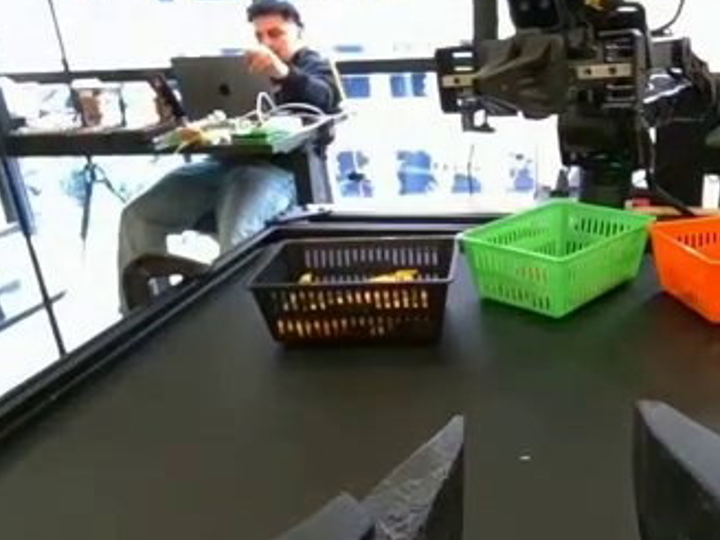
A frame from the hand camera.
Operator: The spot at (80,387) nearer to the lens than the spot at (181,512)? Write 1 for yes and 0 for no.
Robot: 0
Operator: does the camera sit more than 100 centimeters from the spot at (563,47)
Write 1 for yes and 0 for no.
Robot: 0
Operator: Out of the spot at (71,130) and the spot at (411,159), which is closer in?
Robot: The spot at (71,130)
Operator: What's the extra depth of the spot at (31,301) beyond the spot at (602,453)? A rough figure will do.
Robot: 279 centimeters
